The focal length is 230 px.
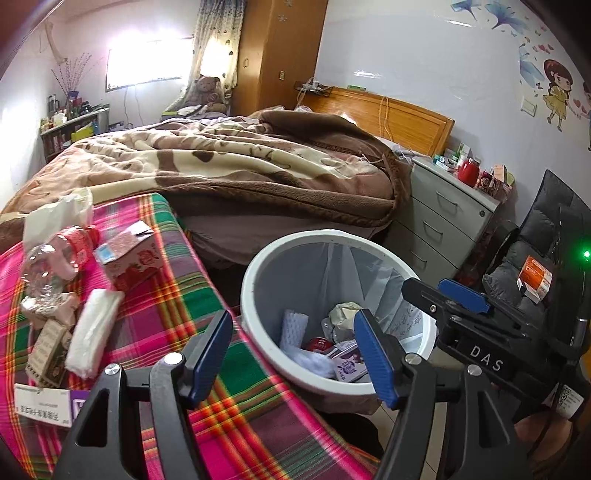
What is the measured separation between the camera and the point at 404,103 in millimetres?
1017

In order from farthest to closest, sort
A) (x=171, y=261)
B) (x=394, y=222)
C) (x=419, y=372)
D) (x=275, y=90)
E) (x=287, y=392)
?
(x=275, y=90) → (x=394, y=222) → (x=171, y=261) → (x=287, y=392) → (x=419, y=372)

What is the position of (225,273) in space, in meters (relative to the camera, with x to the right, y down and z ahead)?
(-0.173, 0.049, 0.568)

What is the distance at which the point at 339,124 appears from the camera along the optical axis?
95.8cm

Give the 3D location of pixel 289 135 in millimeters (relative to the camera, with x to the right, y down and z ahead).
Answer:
(-15, -610, 1050)

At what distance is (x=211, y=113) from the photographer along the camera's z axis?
1.887 m

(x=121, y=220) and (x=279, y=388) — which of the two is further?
(x=121, y=220)

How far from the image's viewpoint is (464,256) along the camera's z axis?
2.298 ft

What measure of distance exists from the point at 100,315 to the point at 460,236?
0.995m

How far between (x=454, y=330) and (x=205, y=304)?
0.213 meters

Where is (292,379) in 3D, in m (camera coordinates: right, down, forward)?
(0.000, 0.106, 0.174)

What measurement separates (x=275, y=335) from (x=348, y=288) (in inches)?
5.77

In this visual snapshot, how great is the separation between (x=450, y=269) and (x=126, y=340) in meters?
1.006

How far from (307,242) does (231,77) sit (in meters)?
2.519

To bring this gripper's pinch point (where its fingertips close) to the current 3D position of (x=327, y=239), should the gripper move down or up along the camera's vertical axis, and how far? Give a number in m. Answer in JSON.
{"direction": "up", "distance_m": 0.058}

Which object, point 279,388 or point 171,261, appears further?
point 171,261

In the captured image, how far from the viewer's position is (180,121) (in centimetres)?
124.4

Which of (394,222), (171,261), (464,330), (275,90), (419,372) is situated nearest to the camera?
(419,372)

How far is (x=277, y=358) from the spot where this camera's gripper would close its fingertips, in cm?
7.7

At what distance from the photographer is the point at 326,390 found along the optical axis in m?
0.164

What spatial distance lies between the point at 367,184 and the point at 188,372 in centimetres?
79.4

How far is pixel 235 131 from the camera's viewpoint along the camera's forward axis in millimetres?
866

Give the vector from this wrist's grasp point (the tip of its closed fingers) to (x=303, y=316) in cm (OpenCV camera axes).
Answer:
(1.7, 5.5, 19.5)

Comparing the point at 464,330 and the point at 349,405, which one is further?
the point at 349,405

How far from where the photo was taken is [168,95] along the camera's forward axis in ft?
5.672

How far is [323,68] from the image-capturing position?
1543 millimetres

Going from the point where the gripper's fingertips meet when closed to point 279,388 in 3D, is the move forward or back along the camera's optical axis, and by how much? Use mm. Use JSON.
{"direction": "forward", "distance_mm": 35}
